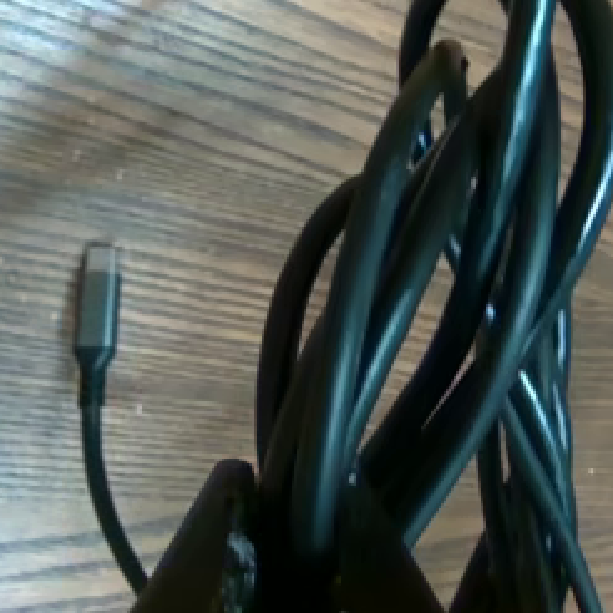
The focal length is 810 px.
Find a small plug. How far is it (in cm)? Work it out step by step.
Position in the image: (98, 277)
Edge pixels: (90, 405), (102, 246)
Size in pixels = sqrt((102 - 90)^2 + (405 - 246)^2) = 159 px
True size ≈ 4.6 cm
Depth = focal length * true size / size in pixels = 810 * 4.6 / 159 = 23.4 cm
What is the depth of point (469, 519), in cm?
30.5
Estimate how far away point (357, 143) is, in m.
0.253
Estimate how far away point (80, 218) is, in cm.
22.0
